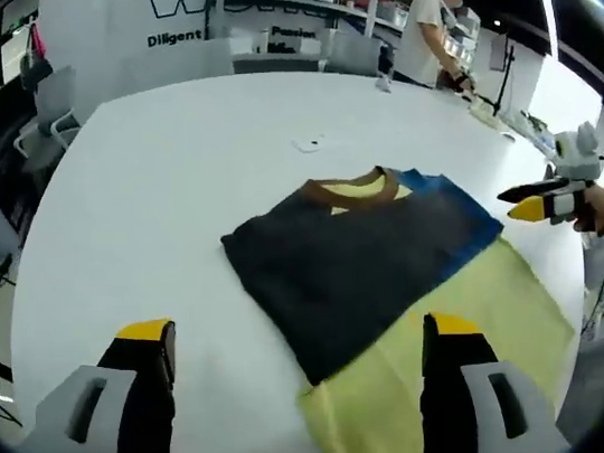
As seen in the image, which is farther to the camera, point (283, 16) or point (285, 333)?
point (283, 16)

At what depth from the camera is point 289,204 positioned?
0.834 feet

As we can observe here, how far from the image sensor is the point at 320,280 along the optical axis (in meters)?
0.191

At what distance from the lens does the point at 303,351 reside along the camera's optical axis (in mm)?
150

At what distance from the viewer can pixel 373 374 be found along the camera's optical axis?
14.6 centimetres

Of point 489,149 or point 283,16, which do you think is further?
point 283,16

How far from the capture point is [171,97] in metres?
0.508

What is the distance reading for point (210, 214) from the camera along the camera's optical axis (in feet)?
0.782

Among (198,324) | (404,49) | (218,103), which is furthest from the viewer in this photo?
(404,49)

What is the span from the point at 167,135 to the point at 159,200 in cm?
18.3

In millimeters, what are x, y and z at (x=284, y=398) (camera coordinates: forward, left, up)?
(131, 10, -119)

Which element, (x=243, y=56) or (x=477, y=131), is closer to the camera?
(x=477, y=131)

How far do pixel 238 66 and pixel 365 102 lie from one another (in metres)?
1.658

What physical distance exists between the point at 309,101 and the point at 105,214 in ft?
1.677

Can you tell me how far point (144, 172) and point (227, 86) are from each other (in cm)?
46.4

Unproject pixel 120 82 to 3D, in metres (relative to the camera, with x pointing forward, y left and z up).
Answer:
(0.557, 0.669, 0.527)

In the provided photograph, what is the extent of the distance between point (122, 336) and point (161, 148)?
340 millimetres

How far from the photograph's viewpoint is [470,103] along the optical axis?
4.329 feet

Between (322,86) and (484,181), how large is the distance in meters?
0.556

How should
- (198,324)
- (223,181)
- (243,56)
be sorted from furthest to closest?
(243,56)
(223,181)
(198,324)

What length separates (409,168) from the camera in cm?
35.9

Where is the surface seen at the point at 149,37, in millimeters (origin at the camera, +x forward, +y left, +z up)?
(1303, 1391, 1730)

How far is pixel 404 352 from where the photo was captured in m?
0.158
